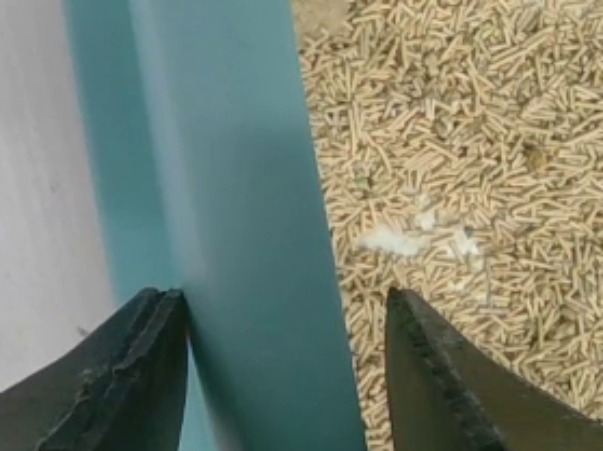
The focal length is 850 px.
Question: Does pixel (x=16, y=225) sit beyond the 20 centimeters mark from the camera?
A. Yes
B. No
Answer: A

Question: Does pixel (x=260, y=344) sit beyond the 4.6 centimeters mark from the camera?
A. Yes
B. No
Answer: A

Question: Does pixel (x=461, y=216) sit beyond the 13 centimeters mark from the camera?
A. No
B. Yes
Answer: B

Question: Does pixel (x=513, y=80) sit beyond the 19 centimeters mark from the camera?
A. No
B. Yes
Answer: B

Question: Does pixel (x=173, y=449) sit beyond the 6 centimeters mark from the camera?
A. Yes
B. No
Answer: A

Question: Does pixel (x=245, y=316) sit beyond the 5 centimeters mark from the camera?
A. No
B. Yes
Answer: B

